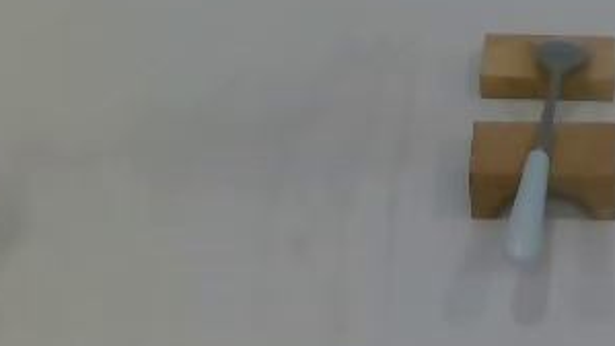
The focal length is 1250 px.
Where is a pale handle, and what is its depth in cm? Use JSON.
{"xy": [527, 211], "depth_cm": 47.3}
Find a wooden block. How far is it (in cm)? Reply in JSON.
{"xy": [587, 167], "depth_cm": 49.8}
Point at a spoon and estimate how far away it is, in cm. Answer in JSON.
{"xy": [560, 56], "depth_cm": 56.8}
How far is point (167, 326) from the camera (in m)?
0.482
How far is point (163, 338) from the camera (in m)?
0.478
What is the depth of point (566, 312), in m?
0.481
